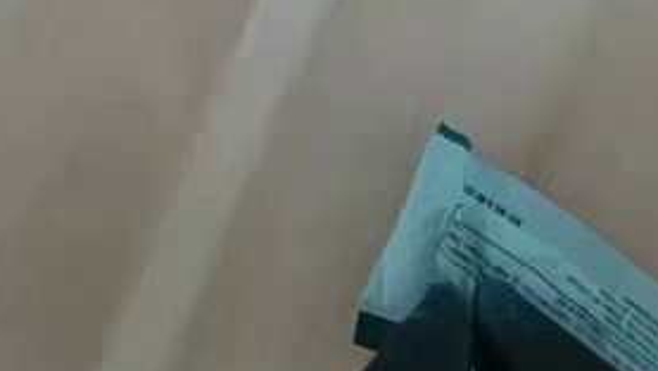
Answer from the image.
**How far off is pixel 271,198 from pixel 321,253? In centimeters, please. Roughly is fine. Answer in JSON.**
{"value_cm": 1}

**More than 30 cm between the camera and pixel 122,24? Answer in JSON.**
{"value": false}

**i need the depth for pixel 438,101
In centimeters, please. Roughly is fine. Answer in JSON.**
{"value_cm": 11}

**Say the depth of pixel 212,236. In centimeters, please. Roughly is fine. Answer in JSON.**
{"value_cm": 11}

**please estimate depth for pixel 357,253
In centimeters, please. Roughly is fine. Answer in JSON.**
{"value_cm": 11}

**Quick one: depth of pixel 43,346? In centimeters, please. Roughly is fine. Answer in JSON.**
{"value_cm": 12}

